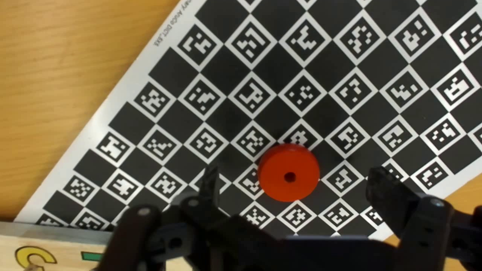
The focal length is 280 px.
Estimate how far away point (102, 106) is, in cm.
15.6
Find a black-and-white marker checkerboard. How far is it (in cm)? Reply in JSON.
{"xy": [343, 77], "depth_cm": 15.1}
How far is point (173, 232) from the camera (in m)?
0.110
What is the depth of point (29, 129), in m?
0.165
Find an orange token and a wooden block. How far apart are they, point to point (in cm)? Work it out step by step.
Orange token: at (288, 168), depth ~ 16.1 cm
Wooden block: at (55, 248), depth ~ 17.9 cm
Difference across the image ~ 15.7 cm
Depth difference = 17.9 - 16.1 = 1.8 cm
Straight-line distance = sqrt(difference across the image**2 + depth difference**2) = sqrt(15.7**2 + 1.8**2) = 15.8 cm
